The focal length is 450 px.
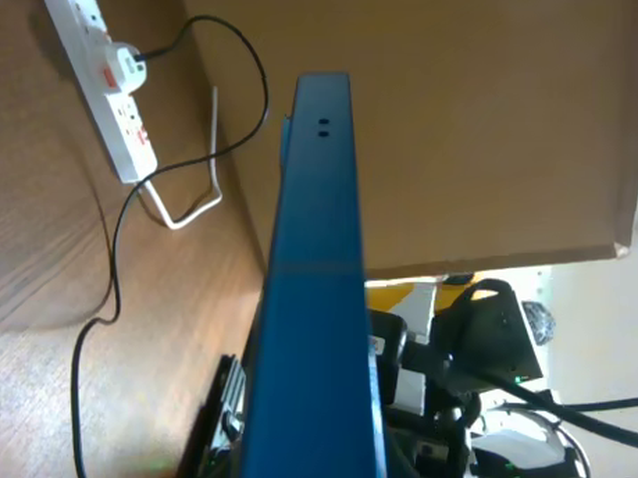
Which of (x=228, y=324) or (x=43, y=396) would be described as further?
(x=228, y=324)

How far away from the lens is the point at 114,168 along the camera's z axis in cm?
53.2

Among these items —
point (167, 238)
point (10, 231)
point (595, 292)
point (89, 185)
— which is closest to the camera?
point (10, 231)

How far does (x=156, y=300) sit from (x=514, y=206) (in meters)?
0.72

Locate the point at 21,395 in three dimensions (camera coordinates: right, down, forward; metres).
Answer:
(-0.235, 0.124, 0.361)

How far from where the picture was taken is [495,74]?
811 millimetres

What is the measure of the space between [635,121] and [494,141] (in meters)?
0.26

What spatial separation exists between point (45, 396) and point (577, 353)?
3419mm

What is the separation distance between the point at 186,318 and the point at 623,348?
3317mm

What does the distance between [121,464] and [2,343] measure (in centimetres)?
19.5

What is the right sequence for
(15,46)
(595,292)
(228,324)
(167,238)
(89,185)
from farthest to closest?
(595,292)
(228,324)
(167,238)
(89,185)
(15,46)

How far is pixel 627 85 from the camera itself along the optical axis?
79.4 centimetres

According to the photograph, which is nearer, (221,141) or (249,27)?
(249,27)

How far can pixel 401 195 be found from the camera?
3.097 feet

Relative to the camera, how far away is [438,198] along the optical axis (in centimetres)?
93.8

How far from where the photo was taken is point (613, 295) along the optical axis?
2824 mm

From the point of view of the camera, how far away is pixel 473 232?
3.177 ft

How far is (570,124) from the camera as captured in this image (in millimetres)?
836

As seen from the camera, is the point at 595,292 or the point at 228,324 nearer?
the point at 228,324

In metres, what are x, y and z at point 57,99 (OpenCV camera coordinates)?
(-0.260, -0.139, 0.455)

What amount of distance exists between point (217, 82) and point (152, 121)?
0.951 ft

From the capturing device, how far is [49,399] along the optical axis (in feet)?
1.27

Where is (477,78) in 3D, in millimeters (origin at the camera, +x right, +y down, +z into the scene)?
(291, -295, 818)
